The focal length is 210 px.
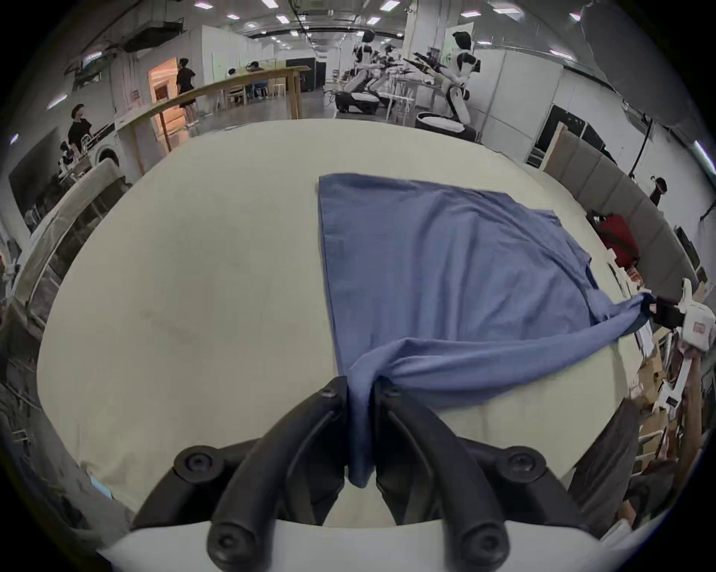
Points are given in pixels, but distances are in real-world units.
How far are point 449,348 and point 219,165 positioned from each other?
24.33 inches

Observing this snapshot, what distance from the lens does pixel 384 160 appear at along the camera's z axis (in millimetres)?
447

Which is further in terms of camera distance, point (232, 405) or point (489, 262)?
point (489, 262)

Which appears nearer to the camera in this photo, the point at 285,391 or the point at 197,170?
the point at 285,391

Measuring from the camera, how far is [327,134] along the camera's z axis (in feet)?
1.839

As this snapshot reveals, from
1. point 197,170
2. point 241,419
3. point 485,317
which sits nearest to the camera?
point 241,419

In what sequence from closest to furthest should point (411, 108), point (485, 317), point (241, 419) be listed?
point (241, 419) < point (485, 317) < point (411, 108)

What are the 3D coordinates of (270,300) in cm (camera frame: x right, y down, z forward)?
(-9.0, 1.4, 20.6)

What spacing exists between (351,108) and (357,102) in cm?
16.1

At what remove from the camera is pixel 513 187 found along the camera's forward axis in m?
0.499

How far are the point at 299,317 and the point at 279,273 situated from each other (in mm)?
61

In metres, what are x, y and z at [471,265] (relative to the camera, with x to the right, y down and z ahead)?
(0.153, -0.029, 0.260)

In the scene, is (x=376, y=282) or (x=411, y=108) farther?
(x=411, y=108)

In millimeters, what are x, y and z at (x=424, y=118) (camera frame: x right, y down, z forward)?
(735, -1874, 1798)

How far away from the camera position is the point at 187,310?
188 millimetres

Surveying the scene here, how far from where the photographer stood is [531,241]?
1.031ft

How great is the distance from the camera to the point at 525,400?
6.44 inches

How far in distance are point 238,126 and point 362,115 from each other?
289.7 cm

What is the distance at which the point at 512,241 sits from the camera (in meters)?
0.305

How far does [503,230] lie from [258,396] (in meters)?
0.433

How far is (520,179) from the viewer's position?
585 millimetres

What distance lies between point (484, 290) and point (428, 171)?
34.0 centimetres

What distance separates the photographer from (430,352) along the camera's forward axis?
6.15 inches
